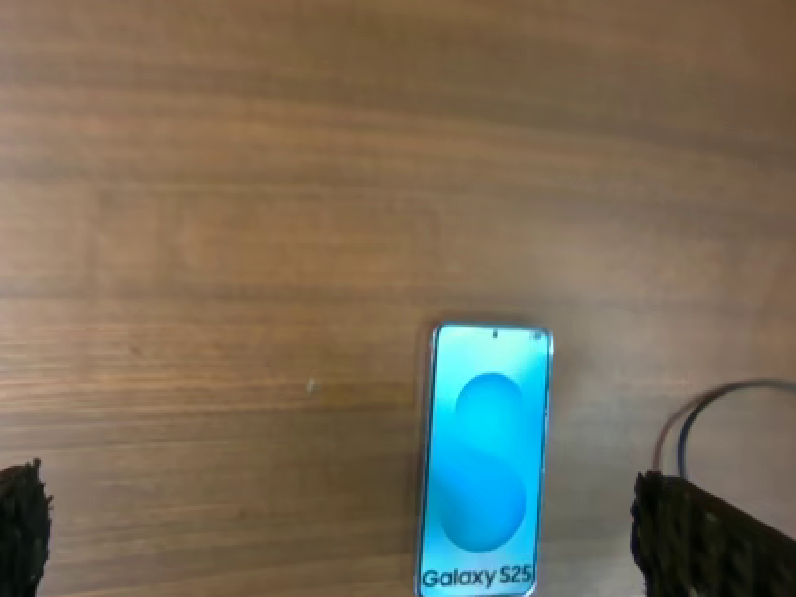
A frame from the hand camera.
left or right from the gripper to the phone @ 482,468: right
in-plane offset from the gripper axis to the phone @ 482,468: right by 6.9 centimeters, down by 16.2 centimeters
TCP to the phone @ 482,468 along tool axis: 18.5 centimeters
